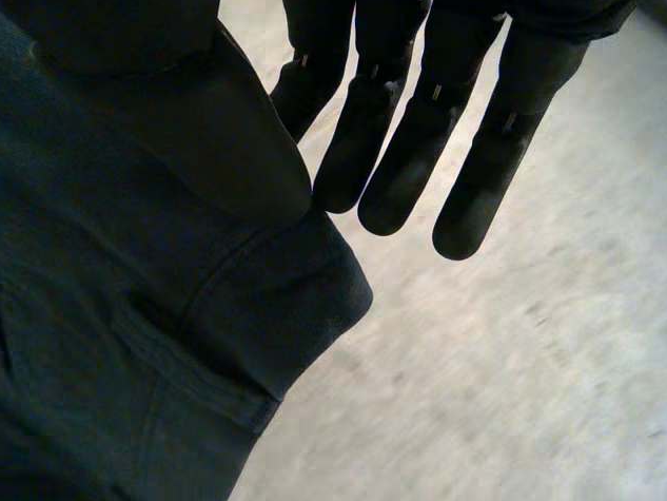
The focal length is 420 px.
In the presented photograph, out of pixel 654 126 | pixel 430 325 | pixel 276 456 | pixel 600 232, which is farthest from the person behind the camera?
pixel 654 126

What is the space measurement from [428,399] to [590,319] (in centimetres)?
33.6

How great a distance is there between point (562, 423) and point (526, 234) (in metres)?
0.313

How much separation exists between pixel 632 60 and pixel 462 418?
3.453ft

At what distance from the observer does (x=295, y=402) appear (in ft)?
1.785

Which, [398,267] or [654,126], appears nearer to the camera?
[398,267]

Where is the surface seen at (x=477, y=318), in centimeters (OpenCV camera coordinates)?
(22.6, 10.6, 65.3)

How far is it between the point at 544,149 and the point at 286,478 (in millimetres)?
772

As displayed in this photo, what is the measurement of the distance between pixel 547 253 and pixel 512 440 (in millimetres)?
329

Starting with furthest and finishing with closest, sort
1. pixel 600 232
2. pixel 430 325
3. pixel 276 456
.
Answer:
pixel 600 232
pixel 430 325
pixel 276 456

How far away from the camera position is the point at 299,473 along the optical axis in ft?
1.678

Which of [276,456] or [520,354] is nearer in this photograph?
[276,456]

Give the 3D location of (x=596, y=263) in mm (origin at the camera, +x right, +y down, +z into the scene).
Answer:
(480, 23, 755)

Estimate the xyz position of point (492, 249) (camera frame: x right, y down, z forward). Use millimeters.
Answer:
(273, -2, 715)

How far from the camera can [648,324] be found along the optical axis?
2.373 ft

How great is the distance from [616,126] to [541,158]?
27.0 centimetres

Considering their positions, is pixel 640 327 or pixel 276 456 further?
pixel 640 327

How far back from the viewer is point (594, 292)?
0.727 m

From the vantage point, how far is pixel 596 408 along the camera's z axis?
63.5 centimetres

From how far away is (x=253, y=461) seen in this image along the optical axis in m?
0.504

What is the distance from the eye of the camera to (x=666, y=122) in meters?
0.989

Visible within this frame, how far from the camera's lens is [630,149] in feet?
3.012

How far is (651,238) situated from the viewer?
81.3cm
